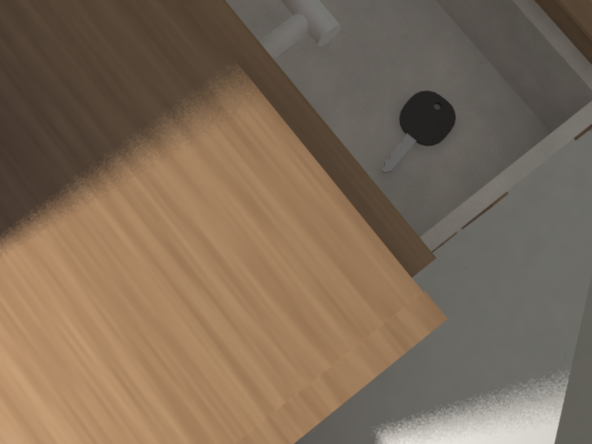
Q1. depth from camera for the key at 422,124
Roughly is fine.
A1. about 0.42 m

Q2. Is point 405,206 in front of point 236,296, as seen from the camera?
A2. no

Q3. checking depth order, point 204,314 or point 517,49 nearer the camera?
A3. point 204,314

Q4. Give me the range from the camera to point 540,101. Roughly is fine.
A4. about 0.40 m

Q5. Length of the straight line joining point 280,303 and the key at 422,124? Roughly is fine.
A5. about 0.22 m

